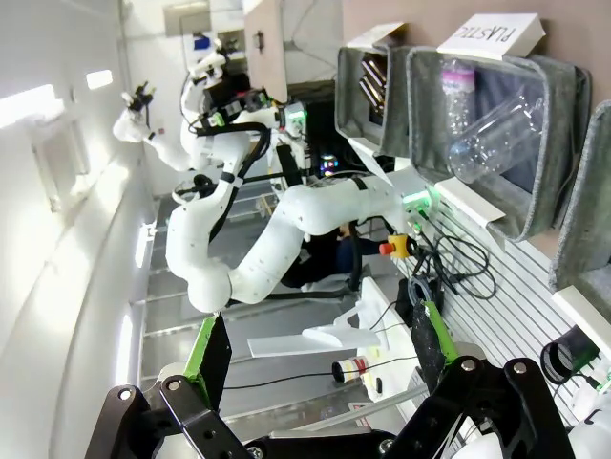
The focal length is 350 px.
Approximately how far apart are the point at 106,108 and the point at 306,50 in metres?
3.33

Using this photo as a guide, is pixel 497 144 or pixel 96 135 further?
pixel 96 135

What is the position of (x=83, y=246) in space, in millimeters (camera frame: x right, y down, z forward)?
(-2004, 93, 2698)

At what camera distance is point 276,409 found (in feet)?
7.93

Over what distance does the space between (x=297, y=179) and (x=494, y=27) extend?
1602 mm

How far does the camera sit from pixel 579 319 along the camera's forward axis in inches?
10.86

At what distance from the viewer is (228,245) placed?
4852 mm

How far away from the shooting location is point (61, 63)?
8.158 feet

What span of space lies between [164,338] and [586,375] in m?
3.25

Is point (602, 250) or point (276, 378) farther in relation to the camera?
point (276, 378)

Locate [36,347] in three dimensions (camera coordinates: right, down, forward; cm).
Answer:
(-170.6, 70.8, 165.2)

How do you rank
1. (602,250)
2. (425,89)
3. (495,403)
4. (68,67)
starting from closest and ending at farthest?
1. (495,403)
2. (602,250)
3. (425,89)
4. (68,67)

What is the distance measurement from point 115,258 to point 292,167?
257.2 cm

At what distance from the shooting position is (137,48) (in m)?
4.74

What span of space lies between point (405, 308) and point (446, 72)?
789 millimetres

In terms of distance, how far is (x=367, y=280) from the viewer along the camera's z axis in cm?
124.6

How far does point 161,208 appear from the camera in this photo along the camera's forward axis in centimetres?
547.6

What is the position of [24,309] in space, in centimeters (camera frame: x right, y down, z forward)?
(-175.5, 45.7, 162.6)

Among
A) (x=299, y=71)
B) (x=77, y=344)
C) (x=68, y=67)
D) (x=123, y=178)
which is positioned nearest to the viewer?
(x=299, y=71)

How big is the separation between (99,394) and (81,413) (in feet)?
1.18

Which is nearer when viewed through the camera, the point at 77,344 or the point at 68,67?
the point at 77,344

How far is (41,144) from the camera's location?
2.11 metres

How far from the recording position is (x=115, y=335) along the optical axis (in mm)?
2900
